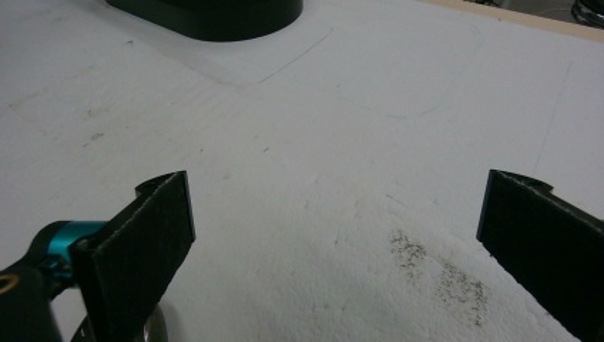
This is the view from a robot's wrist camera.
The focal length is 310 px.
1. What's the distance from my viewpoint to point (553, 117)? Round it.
9 inches.
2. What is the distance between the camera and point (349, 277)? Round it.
6 inches.
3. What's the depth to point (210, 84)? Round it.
10 inches.
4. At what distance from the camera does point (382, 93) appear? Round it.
10 inches.
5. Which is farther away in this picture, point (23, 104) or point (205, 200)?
Point (23, 104).
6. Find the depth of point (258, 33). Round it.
12 inches.
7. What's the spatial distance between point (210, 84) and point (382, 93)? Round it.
6 inches.
